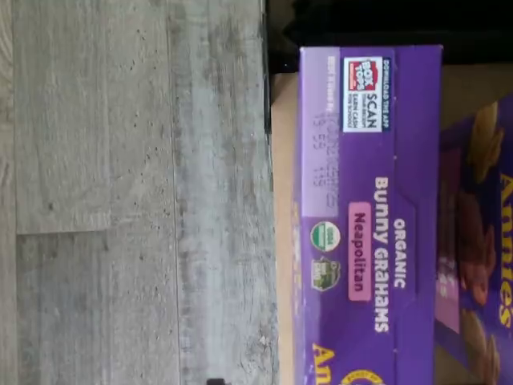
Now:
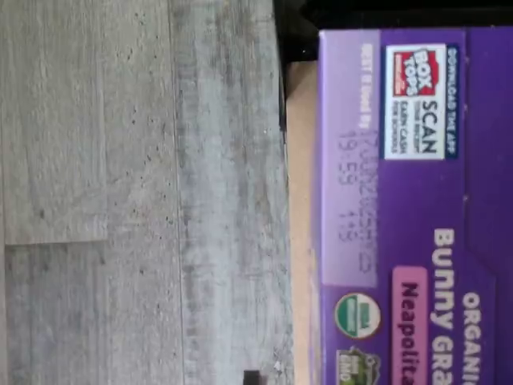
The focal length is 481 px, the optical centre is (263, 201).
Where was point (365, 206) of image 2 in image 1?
[330, 163]
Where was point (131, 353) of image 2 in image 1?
[131, 331]
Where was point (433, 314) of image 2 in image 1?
[375, 234]
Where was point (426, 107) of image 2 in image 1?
[370, 97]
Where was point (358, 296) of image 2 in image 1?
[326, 223]
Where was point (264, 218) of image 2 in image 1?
[251, 210]
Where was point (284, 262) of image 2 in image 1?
[268, 248]
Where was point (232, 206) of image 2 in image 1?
[222, 199]
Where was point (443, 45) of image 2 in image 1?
[380, 57]
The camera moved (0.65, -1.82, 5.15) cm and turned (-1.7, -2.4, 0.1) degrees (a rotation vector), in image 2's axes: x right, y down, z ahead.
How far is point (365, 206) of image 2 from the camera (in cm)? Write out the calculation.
In image 1: (330, 163)
Lens distortion: small
With the camera's turn undone = (330, 163) rotated by (1.7, 2.4, -0.1) degrees = (351, 148)
Parallax in y = 148 − 206 = -58 px
Pixels from centre = 148 − 201 = -53 px
Depth = (focal length × move down − pixels from centre × move ahead) ÷ parallax = (481 × (-1.82) − (-53) × 5.15) ÷ (-58) = (-875.42 − (-272.95)) ÷ (-58) = -602.47 ÷ (-58) = 10.4 cm
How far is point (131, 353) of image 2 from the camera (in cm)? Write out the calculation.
In image 1: (131, 331)
Lens distortion: small
With the camera's turn undone = (131, 331) rotated by (1.7, 2.4, -0.1) degrees = (154, 315)
Parallax in y = 315 − 353 = -38 px
Pixels from centre = 315 − 201 = 114 px
Depth = (focal length × move down − pixels from centre × move ahead) ÷ parallax = (481 × (-1.82) − 114 × 5.15) ÷ (-38) = (-875.42 − 587.1) ÷ (-38) = -1462.52 ÷ (-38) = 38.5 cm
